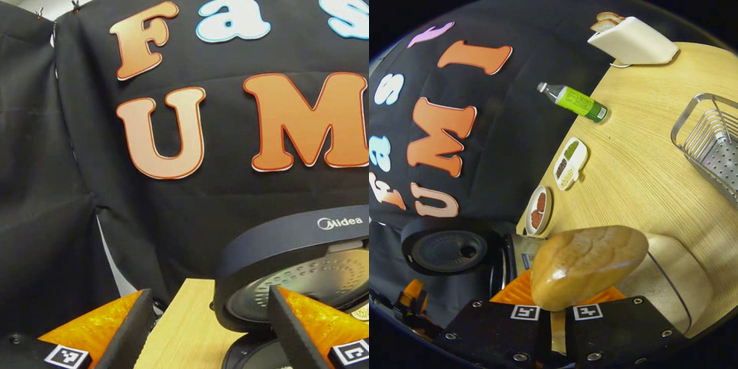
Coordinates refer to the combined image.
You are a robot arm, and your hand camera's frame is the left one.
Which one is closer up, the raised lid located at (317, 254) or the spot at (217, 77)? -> The raised lid located at (317, 254)
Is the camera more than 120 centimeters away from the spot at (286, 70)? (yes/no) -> No
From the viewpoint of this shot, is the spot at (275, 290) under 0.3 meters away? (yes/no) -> Yes
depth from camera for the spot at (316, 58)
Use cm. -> 53.3 centimeters
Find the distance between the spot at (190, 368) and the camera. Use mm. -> 376 millimeters
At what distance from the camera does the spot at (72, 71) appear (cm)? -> 87.0 centimeters
